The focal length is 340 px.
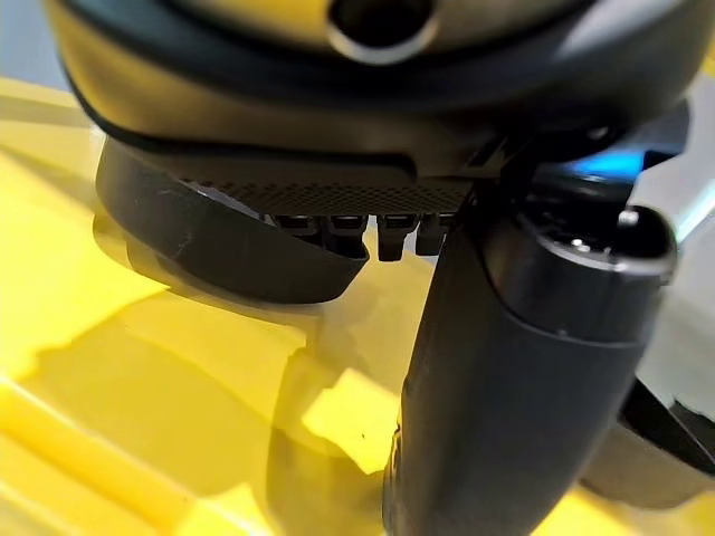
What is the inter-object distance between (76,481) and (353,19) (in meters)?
0.122

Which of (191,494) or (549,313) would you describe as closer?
(549,313)

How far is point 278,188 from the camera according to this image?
0.070 meters

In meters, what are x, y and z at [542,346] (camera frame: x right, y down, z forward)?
(0.028, 0.010, 0.055)

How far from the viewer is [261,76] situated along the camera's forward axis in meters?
0.044

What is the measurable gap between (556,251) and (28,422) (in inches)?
5.21

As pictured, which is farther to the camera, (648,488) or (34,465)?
(648,488)

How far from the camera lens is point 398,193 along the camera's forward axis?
74 millimetres

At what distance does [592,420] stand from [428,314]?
0.034 m

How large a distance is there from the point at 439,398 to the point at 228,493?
73 mm

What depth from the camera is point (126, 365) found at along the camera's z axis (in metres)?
0.111

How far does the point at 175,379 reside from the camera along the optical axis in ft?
0.378

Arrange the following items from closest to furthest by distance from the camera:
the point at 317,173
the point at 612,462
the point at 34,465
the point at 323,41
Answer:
the point at 323,41
the point at 317,173
the point at 34,465
the point at 612,462

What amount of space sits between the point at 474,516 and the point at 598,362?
44 millimetres

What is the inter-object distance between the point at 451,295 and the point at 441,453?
35 millimetres

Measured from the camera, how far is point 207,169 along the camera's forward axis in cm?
5.8

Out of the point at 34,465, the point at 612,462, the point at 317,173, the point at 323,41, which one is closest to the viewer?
the point at 323,41

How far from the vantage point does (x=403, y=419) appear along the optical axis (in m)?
0.086

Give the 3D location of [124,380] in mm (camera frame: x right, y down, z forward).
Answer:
(-78, 31, 108)

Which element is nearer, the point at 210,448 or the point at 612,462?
the point at 210,448

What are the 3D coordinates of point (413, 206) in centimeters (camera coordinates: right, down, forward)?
(1.0, -1.8, 8.0)

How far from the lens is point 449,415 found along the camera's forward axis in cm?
6.8

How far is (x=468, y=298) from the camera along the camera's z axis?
2.38 inches
